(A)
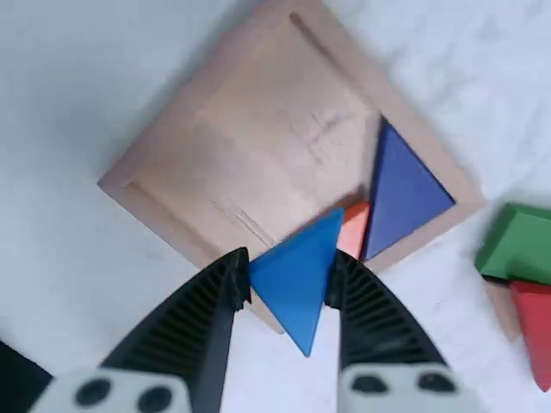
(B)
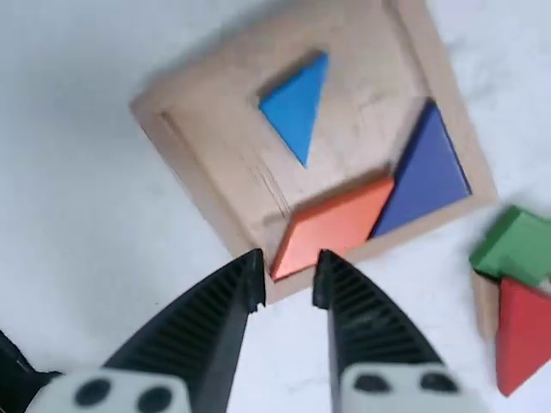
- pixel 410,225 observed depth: 18.2 centimetres
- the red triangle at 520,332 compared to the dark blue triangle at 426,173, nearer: the dark blue triangle
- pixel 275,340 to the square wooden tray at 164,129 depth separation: 5.1 centimetres
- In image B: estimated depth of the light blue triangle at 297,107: 15.8 centimetres
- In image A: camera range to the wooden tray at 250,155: 16.6 centimetres
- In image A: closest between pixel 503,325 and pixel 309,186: pixel 309,186
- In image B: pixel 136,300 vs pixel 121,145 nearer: pixel 121,145
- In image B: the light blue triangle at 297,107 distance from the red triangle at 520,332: 16.0 centimetres
